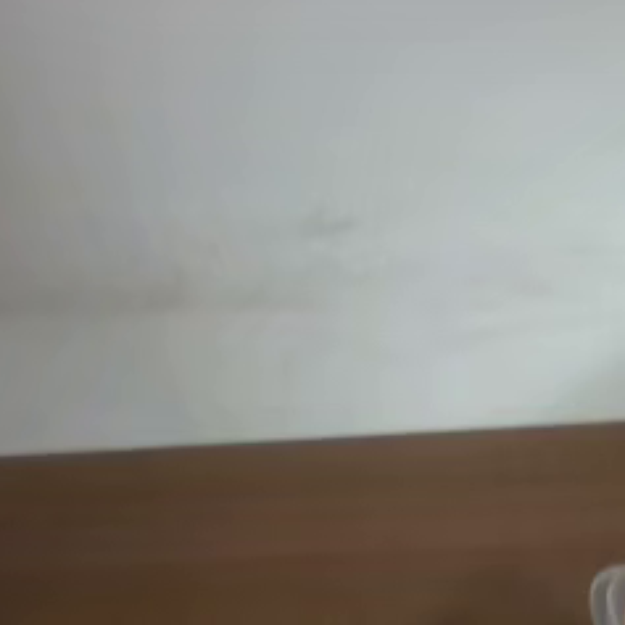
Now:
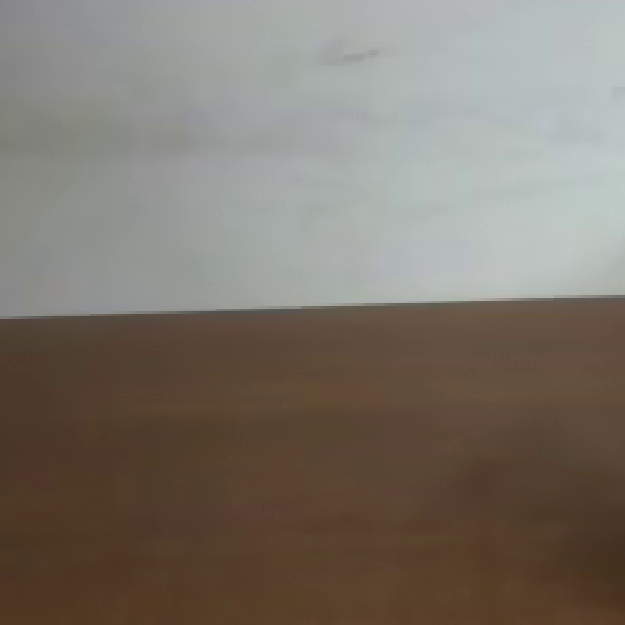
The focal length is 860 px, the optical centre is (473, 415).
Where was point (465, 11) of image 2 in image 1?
[432, 184]
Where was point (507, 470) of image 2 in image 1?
[475, 619]
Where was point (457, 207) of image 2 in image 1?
[429, 349]
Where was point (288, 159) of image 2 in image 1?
[273, 312]
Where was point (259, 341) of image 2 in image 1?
[249, 479]
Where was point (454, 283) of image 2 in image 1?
[428, 415]
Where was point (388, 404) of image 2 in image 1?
[368, 549]
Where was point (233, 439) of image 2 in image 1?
[227, 589]
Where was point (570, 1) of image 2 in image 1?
[527, 173]
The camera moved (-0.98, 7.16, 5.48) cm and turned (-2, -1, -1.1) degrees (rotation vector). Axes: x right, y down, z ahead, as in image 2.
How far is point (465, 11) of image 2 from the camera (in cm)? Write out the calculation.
In image 1: (432, 184)
Lens distortion: small
Without the rotation = (432, 184) rotated by (2, 1, 1.1) degrees = (451, 151)
Shift in y = 151 - 11 = 140 px
Pixels from centre = 151 - 415 = -264 px
Depth = (focal length · move down - pixels from centre · move ahead) / shift = (860 · 7.16 - (-264) · 5.48) / 140 = (6157.6 - (-1446.72)) / 140 = 7604.32 / 140 = 54.3 cm
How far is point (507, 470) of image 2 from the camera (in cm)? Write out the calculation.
In image 1: (475, 619)
Lens distortion: small
Without the rotation = (475, 619) rotated by (2, 1, 1.1) degrees = (486, 588)
Shift in y = 588 - 470 = 118 px
Pixels from centre = 588 - 415 = 173 px
Depth = (focal length · move down - pixels from centre · move ahead) / shift = (860 · 7.16 - 173 · 5.48) / 118 = (6157.6 - 948.04) / 118 = 5209.56 / 118 = 44.1 cm
